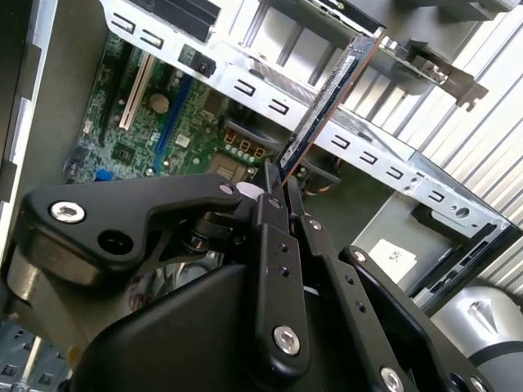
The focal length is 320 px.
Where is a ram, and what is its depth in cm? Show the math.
Position in the image: (328, 99)
Edge pixels: (280, 176), (368, 36)
Size in pixels = sqrt((368 - 280)**2 + (176 - 36)**2) = 165 px
Actual size ~ 6.7 cm
Distance = focal length * actual size / size in pixels = 320 * 6.7 / 165 = 13.0 cm
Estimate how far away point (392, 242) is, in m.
0.255
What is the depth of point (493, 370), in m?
0.413
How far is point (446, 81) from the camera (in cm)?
26.4
